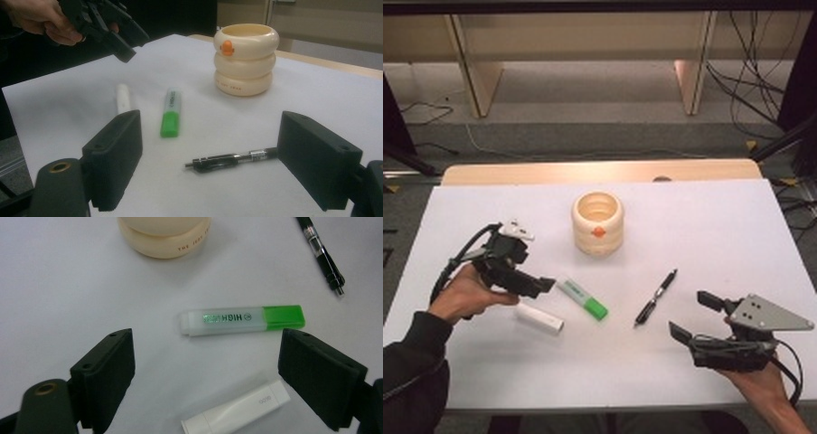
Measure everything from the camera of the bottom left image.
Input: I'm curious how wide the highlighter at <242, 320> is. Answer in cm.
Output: About 2.4 cm across.
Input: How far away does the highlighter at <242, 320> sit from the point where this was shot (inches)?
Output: That's 7.3 in.
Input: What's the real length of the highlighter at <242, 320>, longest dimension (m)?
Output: About 0.120 m.
